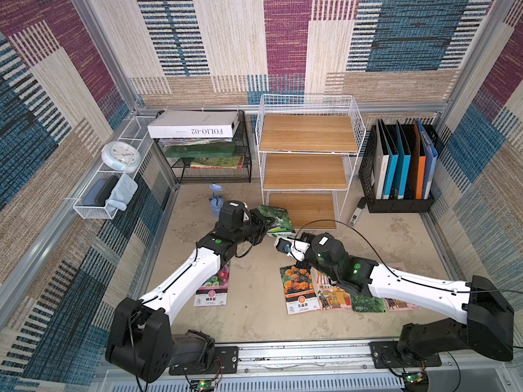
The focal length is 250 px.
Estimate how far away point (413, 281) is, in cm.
50.3
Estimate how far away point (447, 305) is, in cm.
45.0
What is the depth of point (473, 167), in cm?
86.9
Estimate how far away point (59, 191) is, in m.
0.63
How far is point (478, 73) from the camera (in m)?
0.84
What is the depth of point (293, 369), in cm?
74.1
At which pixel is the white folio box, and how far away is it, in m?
(162, 122), 0.852 m
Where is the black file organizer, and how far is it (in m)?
(398, 161), 0.893 m
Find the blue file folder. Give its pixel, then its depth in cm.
(430, 154), 88.6 cm
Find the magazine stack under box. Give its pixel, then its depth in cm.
(164, 142), 79.7 cm
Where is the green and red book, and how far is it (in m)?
(236, 163), 1.029 m
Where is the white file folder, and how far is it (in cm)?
(382, 156), 88.3 cm
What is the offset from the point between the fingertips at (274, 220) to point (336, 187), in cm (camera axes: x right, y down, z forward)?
21.2, -11.2, 2.9
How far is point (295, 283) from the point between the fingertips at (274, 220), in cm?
25.3
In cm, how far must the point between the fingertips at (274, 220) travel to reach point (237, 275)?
27.7
